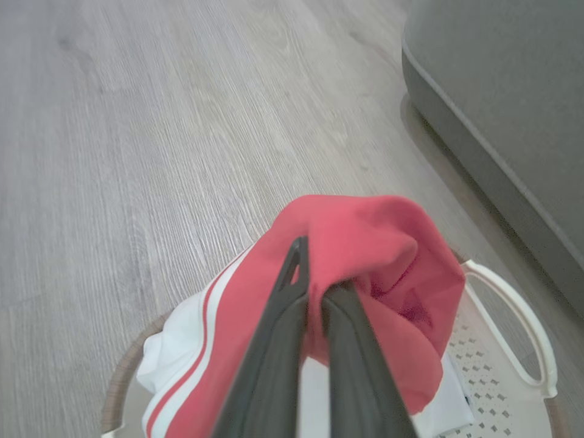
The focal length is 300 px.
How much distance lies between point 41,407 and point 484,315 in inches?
17.74

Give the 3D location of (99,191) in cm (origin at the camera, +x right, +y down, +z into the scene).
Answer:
(-26.7, -3.8, 43.3)

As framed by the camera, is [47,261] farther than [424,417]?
Yes

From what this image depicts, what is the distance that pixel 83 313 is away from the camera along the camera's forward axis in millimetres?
365

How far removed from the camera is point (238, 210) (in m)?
0.431

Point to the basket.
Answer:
[522,319]

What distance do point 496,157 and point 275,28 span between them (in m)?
0.513

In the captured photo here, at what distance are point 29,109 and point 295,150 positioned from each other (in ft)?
1.401

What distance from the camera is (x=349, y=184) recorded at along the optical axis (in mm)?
458

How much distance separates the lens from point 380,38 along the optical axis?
24.42 inches

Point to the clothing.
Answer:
[379,243]

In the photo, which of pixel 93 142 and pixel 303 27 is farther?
pixel 303 27

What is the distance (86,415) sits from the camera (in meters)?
0.323

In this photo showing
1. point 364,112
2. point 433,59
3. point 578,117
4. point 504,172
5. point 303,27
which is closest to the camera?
point 578,117

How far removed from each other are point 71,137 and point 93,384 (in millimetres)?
352

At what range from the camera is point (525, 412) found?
217 millimetres

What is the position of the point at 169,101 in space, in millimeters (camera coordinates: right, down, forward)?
(-205, -198, 510)

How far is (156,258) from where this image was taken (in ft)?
1.302

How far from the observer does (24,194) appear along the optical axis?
1.398 ft
